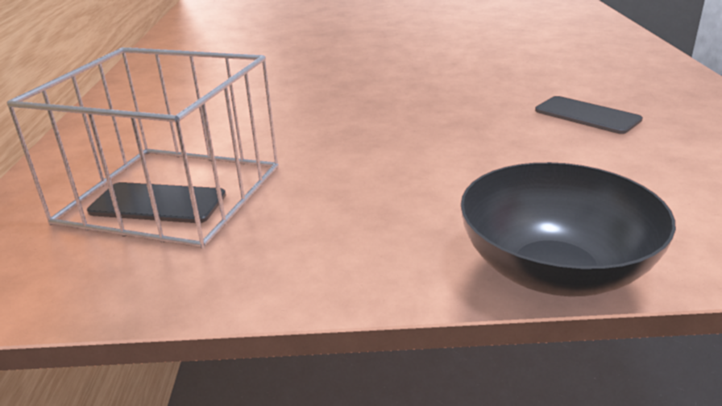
estimated depth of the phone at (589, 114) = 95.1 cm
estimated depth of the bowl at (566, 226) = 68.0 cm
estimated depth of pixel (618, 205) = 65.8 cm
estimated depth of pixel (624, 277) = 53.3 cm
estimated depth of pixel (127, 164) = 87.1 cm
estimated depth of pixel (122, 231) = 71.7 cm
straight-line distance the phone at (589, 114) to pixel (618, 205) = 33.3 cm
camera range to pixel (684, 355) = 160.3 cm
